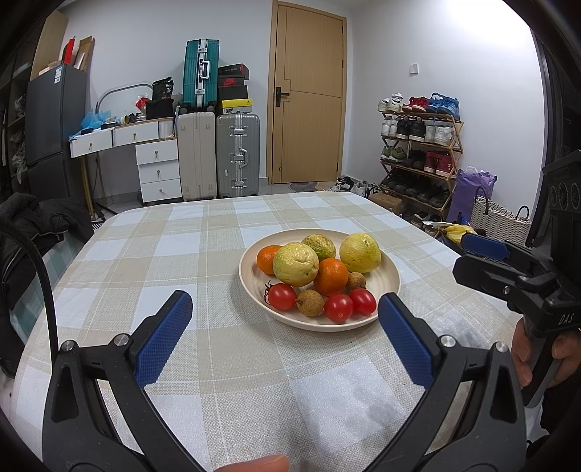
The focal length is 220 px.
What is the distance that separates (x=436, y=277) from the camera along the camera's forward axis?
0.339m

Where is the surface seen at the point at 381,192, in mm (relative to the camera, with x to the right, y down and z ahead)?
(989, -365, 2120)

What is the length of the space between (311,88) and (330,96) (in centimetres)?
29.4

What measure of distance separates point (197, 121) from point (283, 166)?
4.230ft

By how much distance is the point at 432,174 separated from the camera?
59.68 inches

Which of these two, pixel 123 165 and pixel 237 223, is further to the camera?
pixel 123 165

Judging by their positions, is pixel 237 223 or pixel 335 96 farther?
pixel 335 96

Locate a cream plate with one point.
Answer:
(385, 290)

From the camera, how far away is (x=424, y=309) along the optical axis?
0.887ft

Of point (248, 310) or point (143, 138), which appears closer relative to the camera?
point (248, 310)

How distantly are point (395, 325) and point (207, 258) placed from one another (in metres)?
0.350

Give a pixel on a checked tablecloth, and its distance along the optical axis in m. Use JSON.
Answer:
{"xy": [225, 381], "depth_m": 0.180}

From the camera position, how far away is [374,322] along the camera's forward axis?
25.8 cm

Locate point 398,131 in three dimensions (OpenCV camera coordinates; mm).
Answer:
(1041, -882, 1719)

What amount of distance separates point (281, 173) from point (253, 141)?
86.7 cm

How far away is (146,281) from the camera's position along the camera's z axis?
0.304 metres

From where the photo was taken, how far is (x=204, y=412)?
14.3cm

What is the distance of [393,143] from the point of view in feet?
6.679

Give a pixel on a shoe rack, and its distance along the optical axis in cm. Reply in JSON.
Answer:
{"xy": [421, 153], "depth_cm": 167.3}

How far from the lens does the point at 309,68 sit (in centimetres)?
228.0
